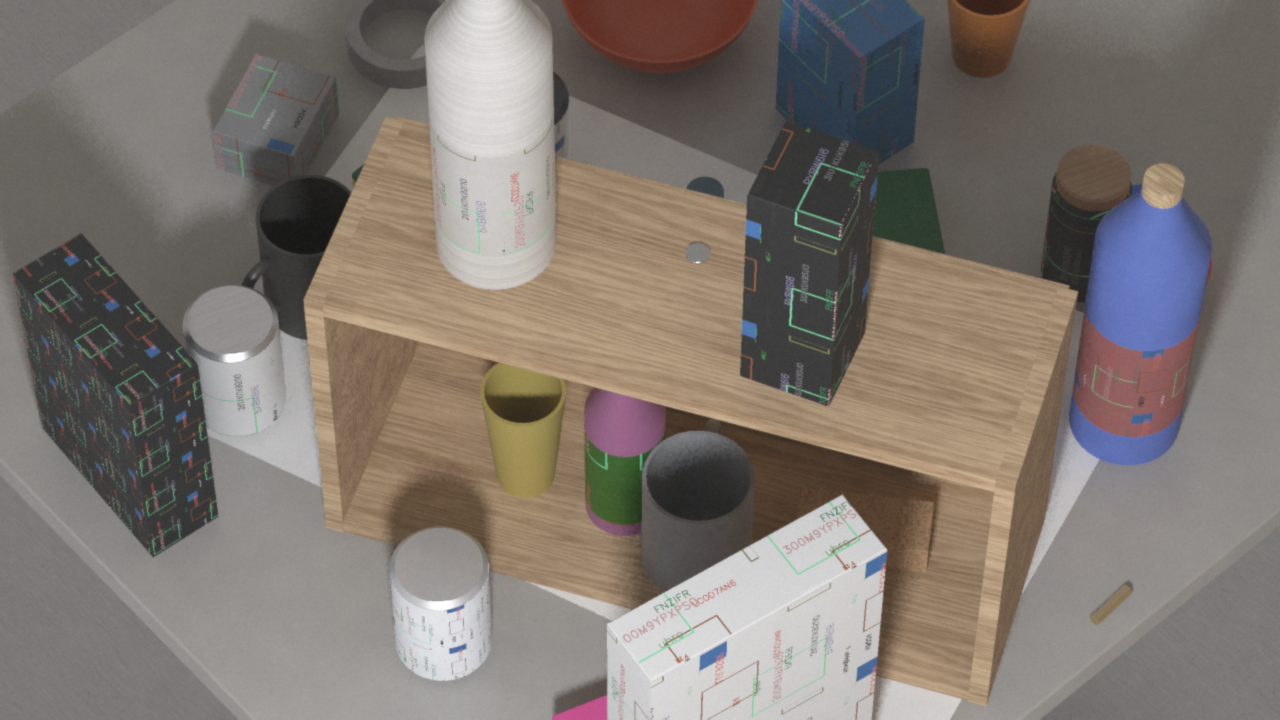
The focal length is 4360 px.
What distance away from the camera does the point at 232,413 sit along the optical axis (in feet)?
11.208

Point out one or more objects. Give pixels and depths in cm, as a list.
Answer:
- mug (694, 504): 338.1 cm

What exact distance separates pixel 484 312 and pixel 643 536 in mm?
272

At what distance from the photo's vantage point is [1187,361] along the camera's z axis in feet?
10.997

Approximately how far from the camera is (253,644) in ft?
10.950

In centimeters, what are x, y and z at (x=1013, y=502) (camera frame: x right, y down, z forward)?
(26.4, 10.1, 307.9)

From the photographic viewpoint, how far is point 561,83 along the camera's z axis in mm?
3516

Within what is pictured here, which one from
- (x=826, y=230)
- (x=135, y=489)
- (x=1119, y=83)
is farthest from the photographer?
(x=1119, y=83)

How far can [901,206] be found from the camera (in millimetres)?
3545

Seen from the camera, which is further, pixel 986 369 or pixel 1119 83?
pixel 1119 83

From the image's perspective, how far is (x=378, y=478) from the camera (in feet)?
11.179

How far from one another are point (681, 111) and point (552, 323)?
541 mm

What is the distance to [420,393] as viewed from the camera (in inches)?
136.01

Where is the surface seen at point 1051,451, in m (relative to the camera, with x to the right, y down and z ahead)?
(0.311, 0.069, 3.297)

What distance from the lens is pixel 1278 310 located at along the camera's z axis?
11.566 ft

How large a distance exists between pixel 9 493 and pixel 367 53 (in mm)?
863

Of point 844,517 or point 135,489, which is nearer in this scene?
point 844,517

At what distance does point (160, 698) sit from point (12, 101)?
760 mm
